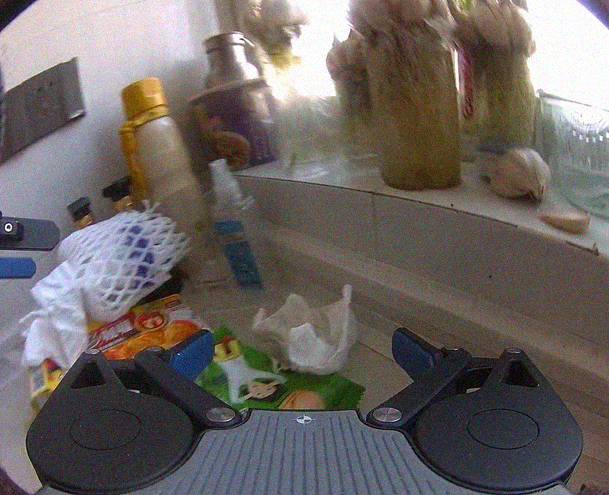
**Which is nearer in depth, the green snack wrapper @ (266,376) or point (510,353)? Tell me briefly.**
Going with point (510,353).

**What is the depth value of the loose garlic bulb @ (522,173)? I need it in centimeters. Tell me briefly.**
11.4 cm or so.

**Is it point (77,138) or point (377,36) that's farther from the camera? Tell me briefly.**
Point (77,138), by depth.

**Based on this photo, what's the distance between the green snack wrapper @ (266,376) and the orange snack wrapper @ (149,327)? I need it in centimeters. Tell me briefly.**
My estimate is 10.6 cm.

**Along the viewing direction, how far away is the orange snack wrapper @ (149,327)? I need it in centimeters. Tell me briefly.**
The depth is 19.8 cm.

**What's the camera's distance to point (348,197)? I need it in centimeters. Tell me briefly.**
Roughly 18.2 cm from the viewpoint.

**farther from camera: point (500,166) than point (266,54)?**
No.

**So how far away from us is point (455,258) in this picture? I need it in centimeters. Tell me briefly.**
The depth is 14.2 cm.

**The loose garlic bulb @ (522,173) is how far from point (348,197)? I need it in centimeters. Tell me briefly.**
About 11.1 cm apart.

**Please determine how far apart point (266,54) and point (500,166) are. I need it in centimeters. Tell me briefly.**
Roughly 22.3 cm.

